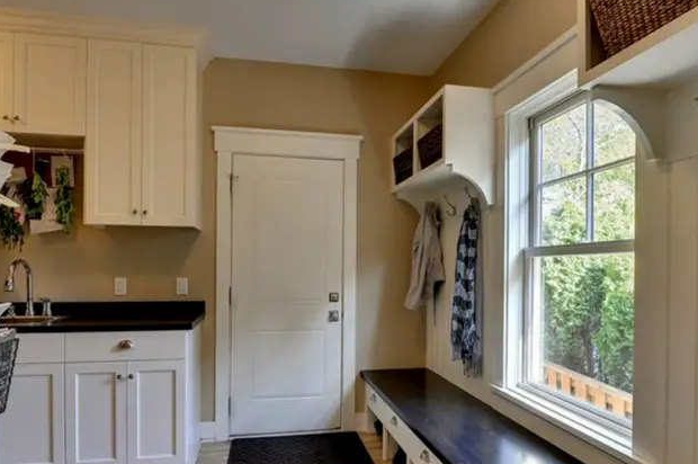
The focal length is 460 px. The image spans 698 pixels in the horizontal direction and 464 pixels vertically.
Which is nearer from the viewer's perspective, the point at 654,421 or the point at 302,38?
the point at 654,421

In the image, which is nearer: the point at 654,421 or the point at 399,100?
the point at 654,421

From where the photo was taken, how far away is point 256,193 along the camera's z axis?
3320 mm

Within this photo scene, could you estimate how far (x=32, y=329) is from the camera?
8.00 feet

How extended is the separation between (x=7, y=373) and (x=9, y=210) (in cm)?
171

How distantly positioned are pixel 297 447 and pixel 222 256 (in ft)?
4.60

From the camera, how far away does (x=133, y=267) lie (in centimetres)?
311

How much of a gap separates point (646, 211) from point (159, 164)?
8.41 ft

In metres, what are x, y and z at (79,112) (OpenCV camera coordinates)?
(-1.59, -0.70, 2.82)

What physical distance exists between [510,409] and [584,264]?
0.82 metres

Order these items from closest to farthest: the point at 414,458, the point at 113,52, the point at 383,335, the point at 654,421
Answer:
1. the point at 654,421
2. the point at 414,458
3. the point at 113,52
4. the point at 383,335

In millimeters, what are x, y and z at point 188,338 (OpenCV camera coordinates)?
(-923, 621, 2636)

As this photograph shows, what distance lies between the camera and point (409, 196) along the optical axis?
134 inches

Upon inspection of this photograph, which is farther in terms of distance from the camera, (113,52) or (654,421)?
(113,52)

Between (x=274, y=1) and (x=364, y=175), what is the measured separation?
1300 millimetres

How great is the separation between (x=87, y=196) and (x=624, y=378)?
2911 mm

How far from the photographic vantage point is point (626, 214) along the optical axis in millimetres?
1712

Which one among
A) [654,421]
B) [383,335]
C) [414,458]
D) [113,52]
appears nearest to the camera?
[654,421]

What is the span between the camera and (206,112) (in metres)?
3.32

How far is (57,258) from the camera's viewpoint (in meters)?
3.02

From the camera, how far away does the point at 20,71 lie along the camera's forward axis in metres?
2.79

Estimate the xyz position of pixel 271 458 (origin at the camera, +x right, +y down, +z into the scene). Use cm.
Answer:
(-49, 144, 283)

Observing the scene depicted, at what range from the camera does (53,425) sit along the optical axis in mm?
2454
